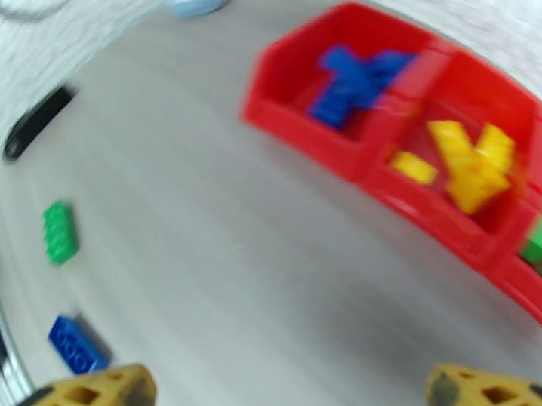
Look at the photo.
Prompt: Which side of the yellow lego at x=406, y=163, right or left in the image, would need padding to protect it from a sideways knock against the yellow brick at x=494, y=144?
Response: right

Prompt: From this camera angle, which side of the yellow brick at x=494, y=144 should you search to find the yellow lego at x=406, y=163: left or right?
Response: left

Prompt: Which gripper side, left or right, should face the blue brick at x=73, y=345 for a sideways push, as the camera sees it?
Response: left

